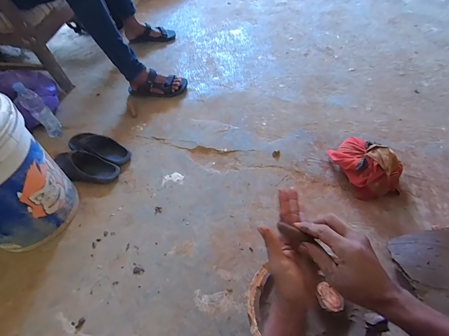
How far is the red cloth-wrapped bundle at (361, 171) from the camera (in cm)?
80.1
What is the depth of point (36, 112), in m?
0.958
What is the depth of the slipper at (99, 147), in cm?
97.7
